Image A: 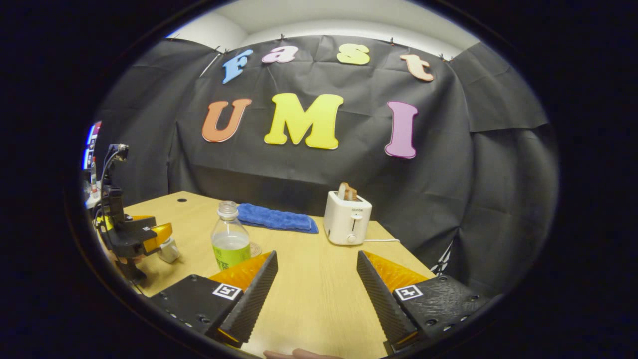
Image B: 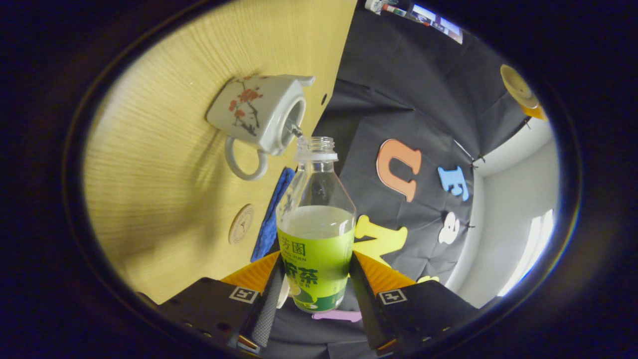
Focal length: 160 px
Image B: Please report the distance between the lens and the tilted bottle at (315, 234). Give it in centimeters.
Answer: 9.9
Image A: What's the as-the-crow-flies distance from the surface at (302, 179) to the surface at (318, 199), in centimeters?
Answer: 12.7
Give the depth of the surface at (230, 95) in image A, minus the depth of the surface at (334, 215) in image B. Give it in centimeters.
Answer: 66.2
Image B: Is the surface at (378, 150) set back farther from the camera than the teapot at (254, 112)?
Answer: Yes.
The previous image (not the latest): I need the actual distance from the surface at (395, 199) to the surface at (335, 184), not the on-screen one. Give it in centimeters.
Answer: 29.1
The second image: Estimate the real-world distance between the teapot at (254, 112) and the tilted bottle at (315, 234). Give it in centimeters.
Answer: 10.0
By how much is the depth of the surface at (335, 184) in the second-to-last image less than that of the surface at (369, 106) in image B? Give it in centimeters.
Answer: 15.8
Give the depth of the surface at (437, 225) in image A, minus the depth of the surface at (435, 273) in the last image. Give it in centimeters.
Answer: -11.4
